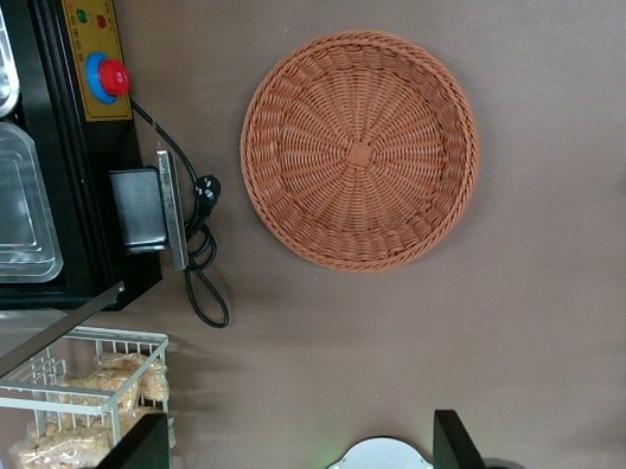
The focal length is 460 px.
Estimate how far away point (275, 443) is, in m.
0.736
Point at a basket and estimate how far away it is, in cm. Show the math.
Position in the image: (359, 141)
Endpoints: (359, 31), (359, 270)
Apparent size = 270 - 31 = 239 px
Real size ≈ 28.9 cm
Depth = focal length · real size / apparent size = 460 · 28.9 / 239 = 55.6 cm
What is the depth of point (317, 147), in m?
0.597
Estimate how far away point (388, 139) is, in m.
0.591
